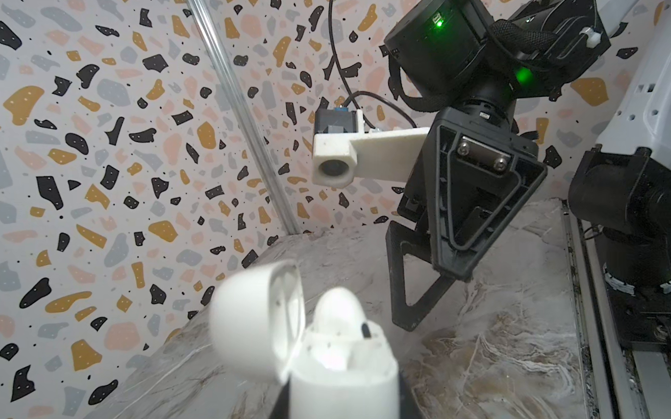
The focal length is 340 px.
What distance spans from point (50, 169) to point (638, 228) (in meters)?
0.848

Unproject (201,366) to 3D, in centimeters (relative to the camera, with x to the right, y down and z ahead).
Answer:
(-22.4, 24.5, 59.0)

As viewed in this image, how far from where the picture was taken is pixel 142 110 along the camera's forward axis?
2.457 feet

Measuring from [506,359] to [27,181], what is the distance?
758 mm

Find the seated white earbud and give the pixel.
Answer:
(339,316)

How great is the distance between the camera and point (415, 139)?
23.4 cm

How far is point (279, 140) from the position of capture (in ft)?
3.181

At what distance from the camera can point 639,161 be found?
0.319 metres

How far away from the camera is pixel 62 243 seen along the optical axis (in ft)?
2.015

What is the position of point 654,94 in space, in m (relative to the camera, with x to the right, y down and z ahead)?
(0.311, -0.105, 0.325)

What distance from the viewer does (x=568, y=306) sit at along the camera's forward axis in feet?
1.347

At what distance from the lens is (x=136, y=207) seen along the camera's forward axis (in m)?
0.722

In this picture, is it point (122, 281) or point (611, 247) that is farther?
point (122, 281)

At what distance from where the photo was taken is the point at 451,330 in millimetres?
447

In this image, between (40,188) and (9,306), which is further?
(40,188)

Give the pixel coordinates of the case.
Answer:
(342, 395)

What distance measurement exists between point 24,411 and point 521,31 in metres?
0.814

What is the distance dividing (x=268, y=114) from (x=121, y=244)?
46.7 cm

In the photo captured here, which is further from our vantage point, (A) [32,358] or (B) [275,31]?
(B) [275,31]
